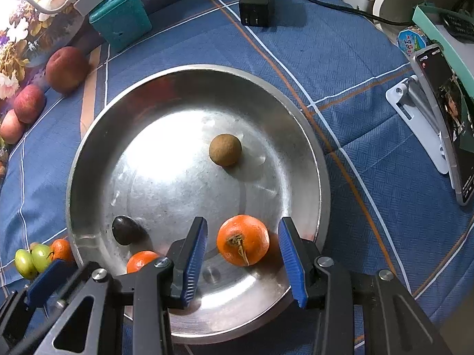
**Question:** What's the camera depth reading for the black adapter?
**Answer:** 0.189 metres

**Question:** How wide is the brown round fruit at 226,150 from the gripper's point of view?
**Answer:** 0.026 metres

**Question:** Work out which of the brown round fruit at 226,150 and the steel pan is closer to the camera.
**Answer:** the steel pan

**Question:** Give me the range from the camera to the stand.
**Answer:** 0.160 metres

